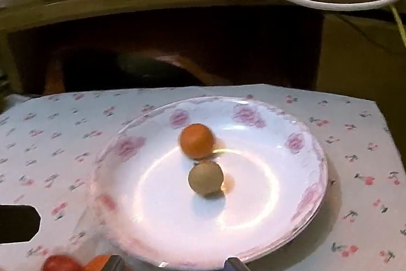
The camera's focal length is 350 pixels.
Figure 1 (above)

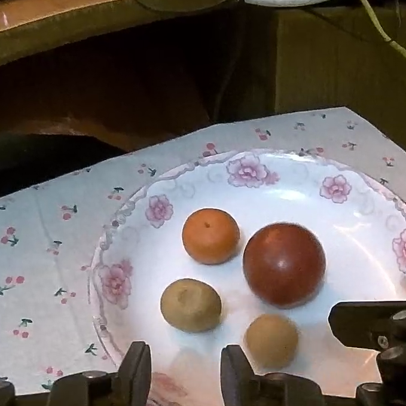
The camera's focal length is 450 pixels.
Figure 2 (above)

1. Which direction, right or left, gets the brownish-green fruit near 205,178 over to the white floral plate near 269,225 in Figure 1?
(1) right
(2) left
(1) right
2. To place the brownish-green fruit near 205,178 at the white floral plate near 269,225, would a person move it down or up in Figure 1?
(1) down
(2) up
(1) down
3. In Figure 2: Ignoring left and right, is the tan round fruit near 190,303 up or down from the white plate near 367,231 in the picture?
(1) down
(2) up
(1) down
